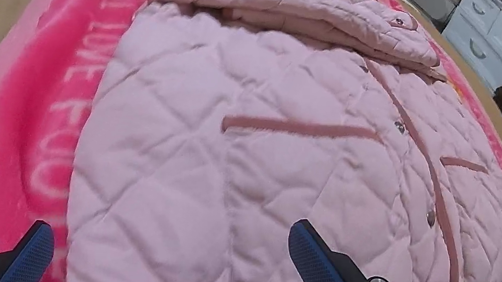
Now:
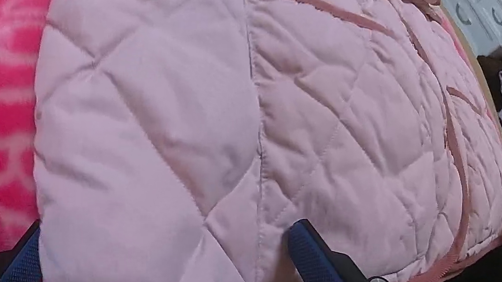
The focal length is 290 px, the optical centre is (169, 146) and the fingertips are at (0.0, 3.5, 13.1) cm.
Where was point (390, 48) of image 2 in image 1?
[361, 152]
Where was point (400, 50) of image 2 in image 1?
[376, 148]
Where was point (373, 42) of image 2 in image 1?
[345, 151]
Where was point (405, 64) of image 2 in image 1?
[376, 164]
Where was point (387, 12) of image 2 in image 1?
[375, 101]
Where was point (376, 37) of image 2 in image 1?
[349, 144]
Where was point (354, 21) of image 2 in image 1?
[327, 134]
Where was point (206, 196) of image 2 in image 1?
out of view
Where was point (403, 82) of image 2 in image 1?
[373, 182]
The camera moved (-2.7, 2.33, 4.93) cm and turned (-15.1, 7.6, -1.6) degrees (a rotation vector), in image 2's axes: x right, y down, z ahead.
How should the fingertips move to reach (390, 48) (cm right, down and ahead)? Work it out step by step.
Match in image 1: (361, 152)
Lens distortion: too large to triangulate
Depth ≈ 14.1 cm
Right of the camera ≈ 14.6 cm
Down from the camera ≈ -6.5 cm
From the fingertips = (right, down, depth) − fingertips = (14.6, -6.5, 14.1) − (0.0, 3.5, 13.1) = (14.6, -10.0, 1.0) cm
If I closed now, would that point be between the fingertips? no
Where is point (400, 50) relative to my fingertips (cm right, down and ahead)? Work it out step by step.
Match in image 1: (376, 148)
Lens distortion: too large to triangulate
Depth ≈ 14.7 cm
Right of the camera ≈ 16.4 cm
Down from the camera ≈ -6.8 cm
From the fingertips = (right, down, depth) − fingertips = (16.4, -6.8, 14.7) − (0.0, 3.5, 13.1) = (16.4, -10.3, 1.6) cm
If I closed now, would that point be between the fingertips? no
